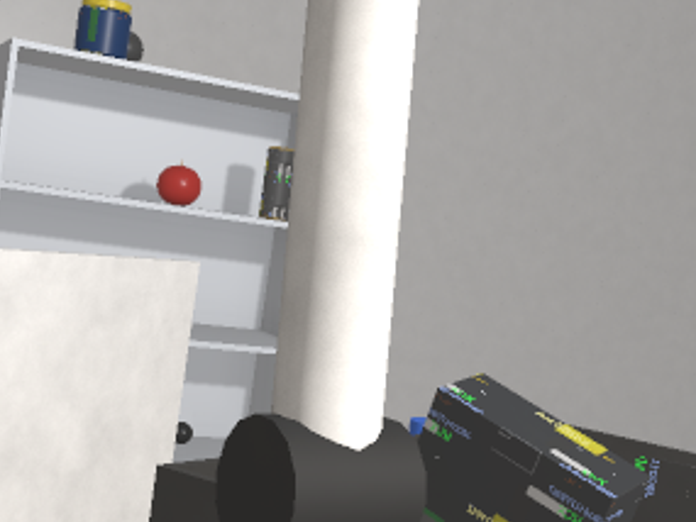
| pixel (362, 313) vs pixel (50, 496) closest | pixel (362, 313) |
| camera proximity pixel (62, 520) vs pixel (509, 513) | pixel (509, 513) |
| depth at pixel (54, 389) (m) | 1.28 |
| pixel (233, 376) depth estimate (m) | 2.47 |
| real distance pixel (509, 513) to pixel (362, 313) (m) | 0.44 |
